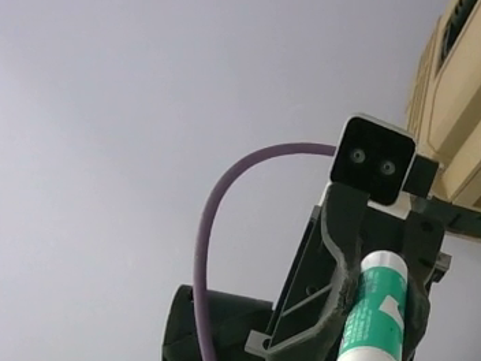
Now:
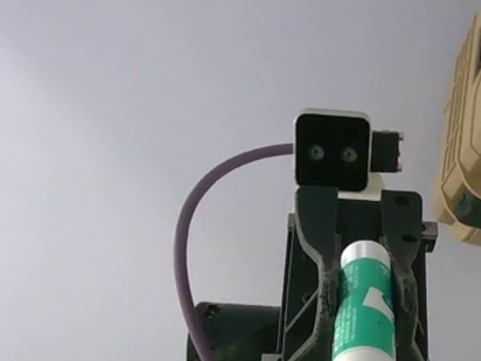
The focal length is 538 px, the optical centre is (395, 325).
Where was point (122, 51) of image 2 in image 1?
[74, 21]
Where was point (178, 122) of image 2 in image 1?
[131, 100]
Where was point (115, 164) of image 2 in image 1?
[61, 139]
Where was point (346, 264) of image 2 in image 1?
moved
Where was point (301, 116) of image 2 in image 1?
moved
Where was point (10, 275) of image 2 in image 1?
out of view
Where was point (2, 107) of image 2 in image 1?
out of view
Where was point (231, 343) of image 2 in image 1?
moved
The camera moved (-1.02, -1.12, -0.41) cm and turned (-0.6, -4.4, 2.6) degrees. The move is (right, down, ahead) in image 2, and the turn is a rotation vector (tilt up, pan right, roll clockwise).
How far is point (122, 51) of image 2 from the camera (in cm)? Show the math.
Match in image 1: (74, 21)
Lens distortion: too large to triangulate
Depth ≈ 64.8 cm
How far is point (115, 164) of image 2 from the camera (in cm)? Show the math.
Match in image 1: (61, 139)
Lens distortion: too large to triangulate
Depth ≈ 68.0 cm
